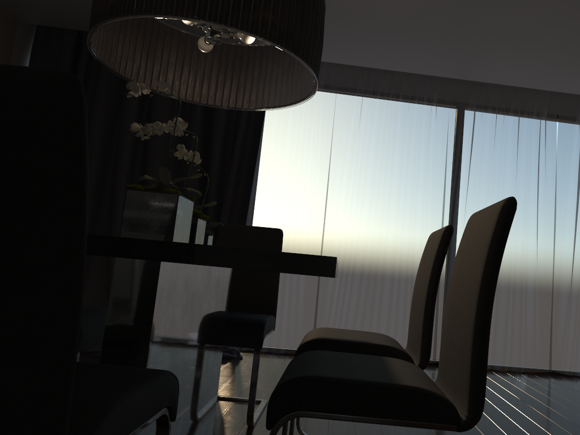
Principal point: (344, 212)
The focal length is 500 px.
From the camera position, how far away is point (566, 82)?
4180 millimetres

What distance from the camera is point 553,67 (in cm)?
392

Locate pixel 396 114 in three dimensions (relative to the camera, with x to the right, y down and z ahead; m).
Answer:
(0.49, -0.94, 4.75)

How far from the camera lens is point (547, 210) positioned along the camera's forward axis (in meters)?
4.77

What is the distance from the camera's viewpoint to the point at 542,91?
16.0ft

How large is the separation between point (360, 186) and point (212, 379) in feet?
9.24

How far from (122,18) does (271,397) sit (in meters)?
1.15

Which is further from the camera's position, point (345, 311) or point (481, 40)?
point (345, 311)

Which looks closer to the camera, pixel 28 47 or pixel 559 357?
pixel 28 47

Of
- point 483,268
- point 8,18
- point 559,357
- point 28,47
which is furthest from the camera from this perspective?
point 559,357

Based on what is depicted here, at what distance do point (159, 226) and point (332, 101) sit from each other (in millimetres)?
3460

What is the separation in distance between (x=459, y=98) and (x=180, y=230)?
3.88 meters

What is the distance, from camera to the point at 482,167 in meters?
4.77

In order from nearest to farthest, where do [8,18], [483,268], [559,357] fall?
[483,268]
[8,18]
[559,357]

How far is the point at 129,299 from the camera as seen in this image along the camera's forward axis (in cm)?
129

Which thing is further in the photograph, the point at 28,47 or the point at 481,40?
the point at 28,47

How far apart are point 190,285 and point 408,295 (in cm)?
318

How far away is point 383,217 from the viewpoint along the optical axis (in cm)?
457

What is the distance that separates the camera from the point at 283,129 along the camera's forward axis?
14.9 feet

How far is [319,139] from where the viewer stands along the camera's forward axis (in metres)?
4.59

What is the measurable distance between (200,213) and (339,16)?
2288 mm

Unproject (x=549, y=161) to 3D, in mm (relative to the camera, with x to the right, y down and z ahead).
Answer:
(1979, -492, 4825)

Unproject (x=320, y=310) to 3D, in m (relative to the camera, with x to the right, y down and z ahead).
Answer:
(-0.22, 0.87, 4.43)
